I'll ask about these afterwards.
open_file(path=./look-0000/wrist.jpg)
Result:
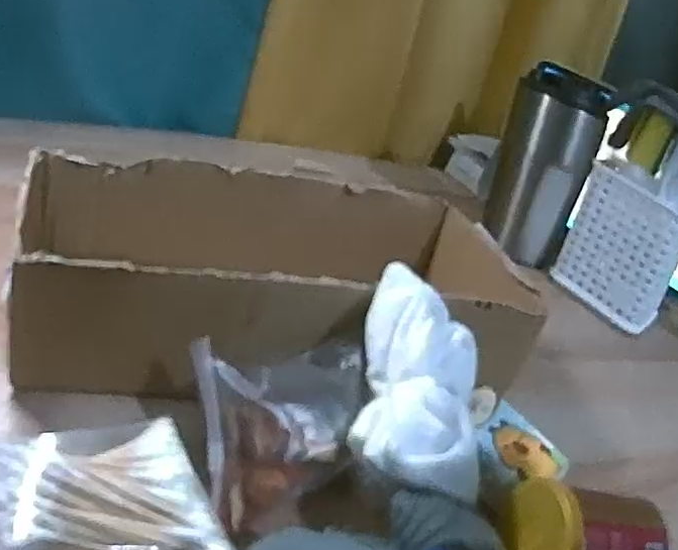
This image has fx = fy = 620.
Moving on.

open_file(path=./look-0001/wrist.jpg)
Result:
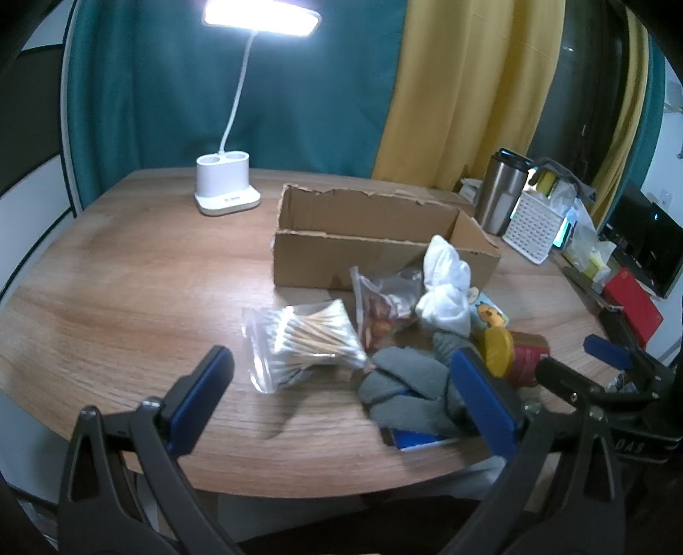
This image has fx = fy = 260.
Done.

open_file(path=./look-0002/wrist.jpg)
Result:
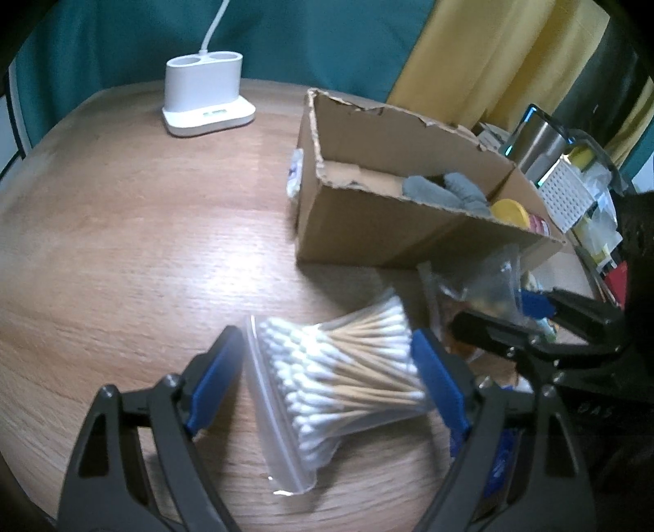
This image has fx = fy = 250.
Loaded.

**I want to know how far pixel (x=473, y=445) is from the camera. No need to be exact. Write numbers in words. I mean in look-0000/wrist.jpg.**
Twenty-two centimetres

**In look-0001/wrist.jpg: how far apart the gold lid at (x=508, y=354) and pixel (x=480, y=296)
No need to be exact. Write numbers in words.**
Eleven centimetres

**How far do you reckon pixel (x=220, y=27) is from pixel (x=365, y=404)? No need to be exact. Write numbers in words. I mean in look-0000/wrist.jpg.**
Forty-three centimetres

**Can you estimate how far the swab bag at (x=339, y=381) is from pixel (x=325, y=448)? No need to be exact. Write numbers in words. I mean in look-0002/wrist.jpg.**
Three centimetres

